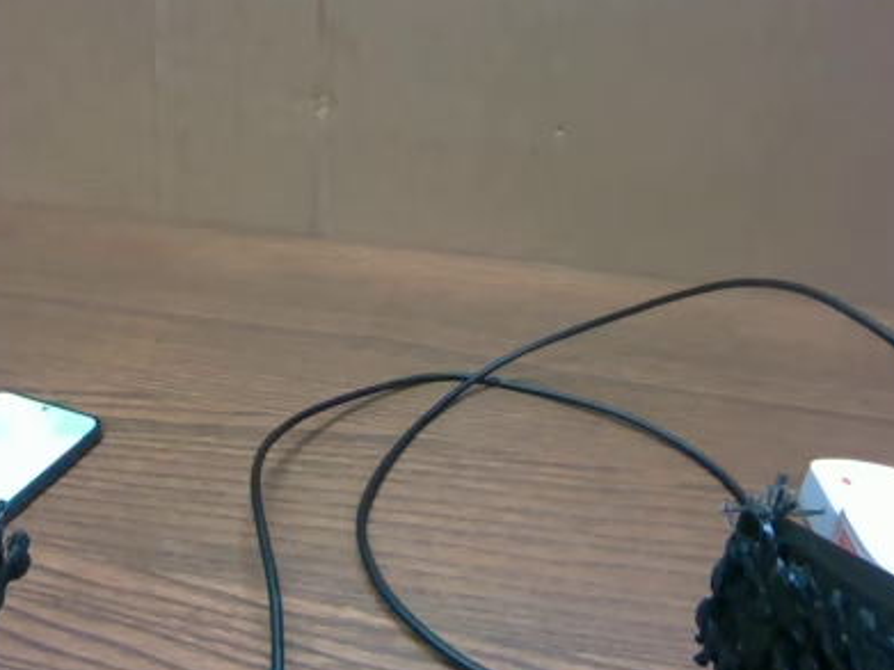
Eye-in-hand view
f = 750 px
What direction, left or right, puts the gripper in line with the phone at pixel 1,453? Left for the phone at pixel 1,453.
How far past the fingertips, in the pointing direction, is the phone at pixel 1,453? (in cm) Something like 22.7 centimetres.
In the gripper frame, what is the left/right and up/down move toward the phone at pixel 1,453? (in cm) The gripper should go 18.6 centimetres left and 16.7 centimetres down.
